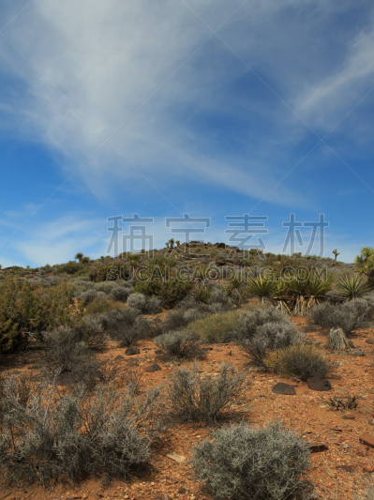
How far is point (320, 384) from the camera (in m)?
5.840
